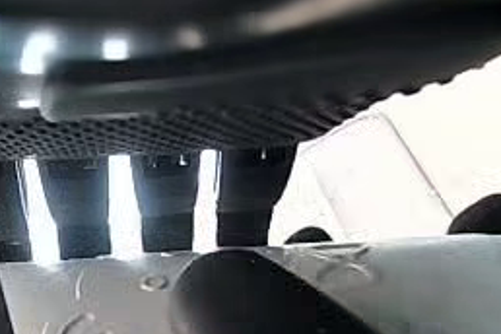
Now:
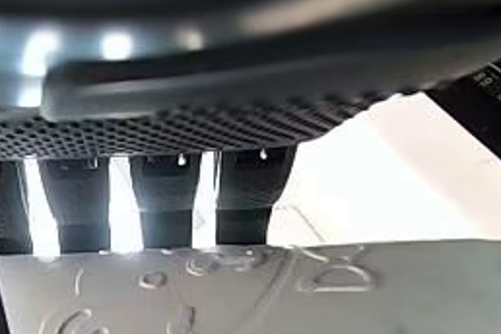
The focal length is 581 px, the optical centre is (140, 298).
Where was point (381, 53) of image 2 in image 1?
on the gripper
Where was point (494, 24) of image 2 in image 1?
on the gripper
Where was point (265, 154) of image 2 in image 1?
on the gripper
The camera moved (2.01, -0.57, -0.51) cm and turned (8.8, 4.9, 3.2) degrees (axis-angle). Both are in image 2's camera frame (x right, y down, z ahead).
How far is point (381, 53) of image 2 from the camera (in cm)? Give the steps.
Same point in image 1: it moves with the camera, so can't triangulate
Depth ≈ 5.1 cm
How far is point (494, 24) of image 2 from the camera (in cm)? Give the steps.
Same point in image 1: it moves with the camera, so can't triangulate
Depth ≈ 4.9 cm
